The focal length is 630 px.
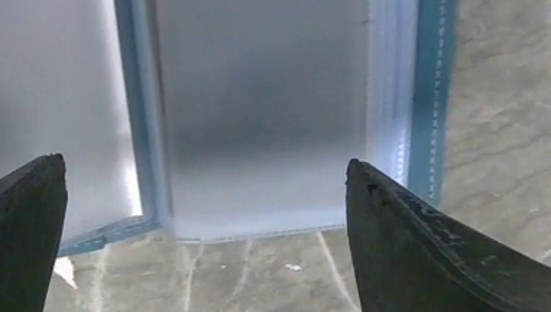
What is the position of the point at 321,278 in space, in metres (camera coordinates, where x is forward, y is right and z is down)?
(0.207, 0.014, 0.039)

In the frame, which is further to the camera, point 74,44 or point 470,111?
point 470,111

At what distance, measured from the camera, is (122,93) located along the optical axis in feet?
0.518

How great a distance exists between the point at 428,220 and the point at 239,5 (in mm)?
72

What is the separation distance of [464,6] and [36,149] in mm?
118

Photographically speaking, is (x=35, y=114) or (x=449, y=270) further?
(x=35, y=114)

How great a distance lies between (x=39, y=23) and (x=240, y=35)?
48mm

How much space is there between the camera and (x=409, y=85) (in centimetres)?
16.8

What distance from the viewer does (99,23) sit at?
0.148 m

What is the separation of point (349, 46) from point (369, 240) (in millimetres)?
53

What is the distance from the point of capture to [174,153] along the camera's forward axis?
0.165m

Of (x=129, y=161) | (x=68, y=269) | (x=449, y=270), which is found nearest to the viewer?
(x=449, y=270)

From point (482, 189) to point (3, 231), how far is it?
14.1 cm

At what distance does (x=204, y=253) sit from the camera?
19.8 centimetres

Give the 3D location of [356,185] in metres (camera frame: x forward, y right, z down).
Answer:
(0.138, 0.017, 0.006)

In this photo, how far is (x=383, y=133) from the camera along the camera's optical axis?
0.560ft

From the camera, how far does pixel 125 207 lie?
0.174m

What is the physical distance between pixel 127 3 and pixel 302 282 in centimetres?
10.8

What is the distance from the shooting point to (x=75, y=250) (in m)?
0.176

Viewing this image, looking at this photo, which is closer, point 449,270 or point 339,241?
point 449,270

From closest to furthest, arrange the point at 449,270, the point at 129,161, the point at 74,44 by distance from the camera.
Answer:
the point at 449,270 < the point at 74,44 < the point at 129,161

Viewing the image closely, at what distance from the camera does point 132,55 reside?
0.501ft

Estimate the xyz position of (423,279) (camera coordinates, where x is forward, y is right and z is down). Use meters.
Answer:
(0.094, 0.021, 0.018)
